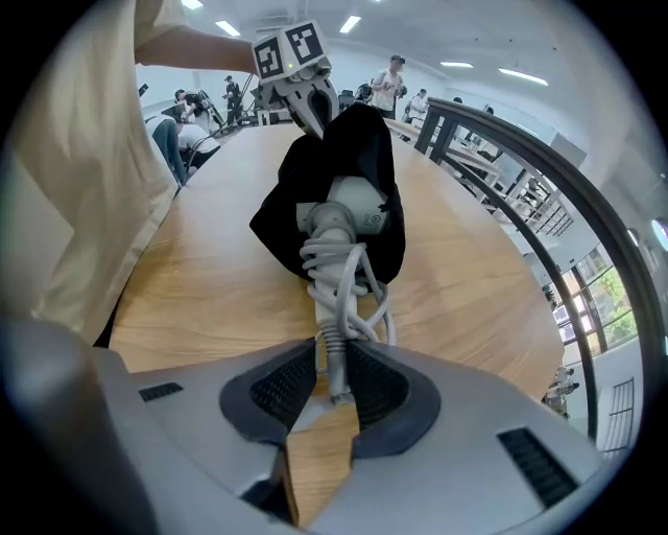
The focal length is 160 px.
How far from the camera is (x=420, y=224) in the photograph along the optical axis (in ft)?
0.811

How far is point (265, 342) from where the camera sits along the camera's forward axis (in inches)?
5.06

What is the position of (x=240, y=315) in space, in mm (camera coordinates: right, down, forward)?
(-92, 51, 139)

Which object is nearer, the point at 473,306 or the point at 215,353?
the point at 215,353

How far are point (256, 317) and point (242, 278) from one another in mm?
48

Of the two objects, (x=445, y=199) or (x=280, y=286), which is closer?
(x=280, y=286)

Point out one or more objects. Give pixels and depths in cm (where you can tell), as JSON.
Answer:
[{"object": "desk", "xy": [209, 282], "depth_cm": 15.2}, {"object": "hair dryer", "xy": [351, 215]}]

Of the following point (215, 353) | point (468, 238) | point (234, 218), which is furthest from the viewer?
point (468, 238)

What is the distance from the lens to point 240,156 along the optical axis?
34.4 cm

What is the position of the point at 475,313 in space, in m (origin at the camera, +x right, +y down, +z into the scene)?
(0.187, 0.066, 0.161)

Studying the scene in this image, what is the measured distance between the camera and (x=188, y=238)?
0.181 metres

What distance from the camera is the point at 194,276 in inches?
6.02

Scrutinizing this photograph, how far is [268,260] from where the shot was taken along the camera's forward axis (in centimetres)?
17.6

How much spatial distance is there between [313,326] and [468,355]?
178 mm

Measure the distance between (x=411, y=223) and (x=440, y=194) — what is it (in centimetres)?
18.9

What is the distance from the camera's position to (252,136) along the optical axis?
18.34 inches

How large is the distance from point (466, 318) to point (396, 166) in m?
0.414

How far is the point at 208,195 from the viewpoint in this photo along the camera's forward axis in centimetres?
23.8
